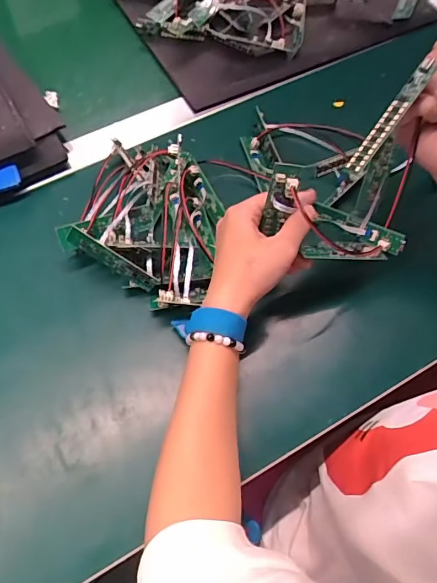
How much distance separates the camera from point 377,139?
1.034 feet

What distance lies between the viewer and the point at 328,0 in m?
0.623

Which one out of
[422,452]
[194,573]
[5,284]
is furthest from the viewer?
[5,284]

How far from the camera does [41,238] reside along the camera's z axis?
0.420 meters

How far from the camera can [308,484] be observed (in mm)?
473

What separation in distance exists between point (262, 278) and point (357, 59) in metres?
0.407

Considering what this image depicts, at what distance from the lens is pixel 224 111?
0.518 meters

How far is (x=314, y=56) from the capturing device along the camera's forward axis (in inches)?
22.02

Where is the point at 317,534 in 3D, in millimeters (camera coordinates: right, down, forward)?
(99, 243, 432)

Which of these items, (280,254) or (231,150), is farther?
(231,150)

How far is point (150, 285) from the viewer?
1.264 ft

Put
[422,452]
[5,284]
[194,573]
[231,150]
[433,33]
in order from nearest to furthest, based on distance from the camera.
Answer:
[194,573]
[422,452]
[5,284]
[231,150]
[433,33]

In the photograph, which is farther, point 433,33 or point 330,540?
point 433,33

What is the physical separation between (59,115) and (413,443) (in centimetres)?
47.0

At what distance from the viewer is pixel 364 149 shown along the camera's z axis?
1.056ft

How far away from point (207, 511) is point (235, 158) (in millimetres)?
348

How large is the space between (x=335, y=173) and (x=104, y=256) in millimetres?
262

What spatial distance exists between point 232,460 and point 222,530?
0.046m

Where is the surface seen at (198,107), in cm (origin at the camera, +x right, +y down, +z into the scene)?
(-2.4, -21.1, 51.7)

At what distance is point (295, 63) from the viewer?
0.552m

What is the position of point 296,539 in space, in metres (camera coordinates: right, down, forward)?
(0.082, 0.261, 0.453)

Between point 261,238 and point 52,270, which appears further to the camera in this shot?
point 52,270

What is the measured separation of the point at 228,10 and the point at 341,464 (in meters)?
0.546
